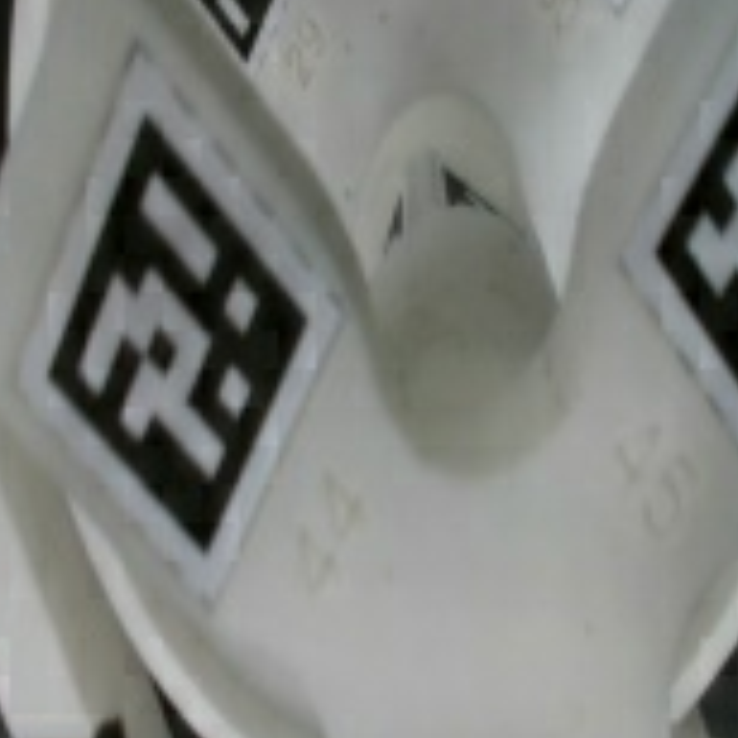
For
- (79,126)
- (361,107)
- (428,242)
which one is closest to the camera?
(79,126)

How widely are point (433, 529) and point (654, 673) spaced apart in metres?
0.029

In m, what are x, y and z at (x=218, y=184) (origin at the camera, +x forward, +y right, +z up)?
(0.080, -0.016, 0.011)

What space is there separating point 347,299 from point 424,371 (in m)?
0.023

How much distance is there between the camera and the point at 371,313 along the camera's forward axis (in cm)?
8.9

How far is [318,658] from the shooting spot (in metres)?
0.093

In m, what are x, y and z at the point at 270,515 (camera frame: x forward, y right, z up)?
(0.089, -0.011, -0.010)

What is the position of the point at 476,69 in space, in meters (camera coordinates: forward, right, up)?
(0.187, 0.027, 0.042)

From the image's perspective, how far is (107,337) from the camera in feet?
0.278

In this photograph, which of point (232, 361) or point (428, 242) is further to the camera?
point (428, 242)

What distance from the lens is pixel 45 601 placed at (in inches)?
7.84

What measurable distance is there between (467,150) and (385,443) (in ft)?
0.330

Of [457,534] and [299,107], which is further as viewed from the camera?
[299,107]

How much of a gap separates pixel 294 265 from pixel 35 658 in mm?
151

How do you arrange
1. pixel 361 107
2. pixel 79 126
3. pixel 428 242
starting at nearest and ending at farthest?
pixel 79 126
pixel 428 242
pixel 361 107

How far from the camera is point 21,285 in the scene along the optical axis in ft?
0.275

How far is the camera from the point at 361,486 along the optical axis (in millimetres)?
88

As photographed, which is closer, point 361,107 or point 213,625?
point 213,625

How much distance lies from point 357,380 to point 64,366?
32 mm

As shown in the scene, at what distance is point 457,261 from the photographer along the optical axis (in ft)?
0.413

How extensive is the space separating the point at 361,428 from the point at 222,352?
0.016 meters

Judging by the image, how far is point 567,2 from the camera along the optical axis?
182mm

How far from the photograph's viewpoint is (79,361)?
0.280 feet
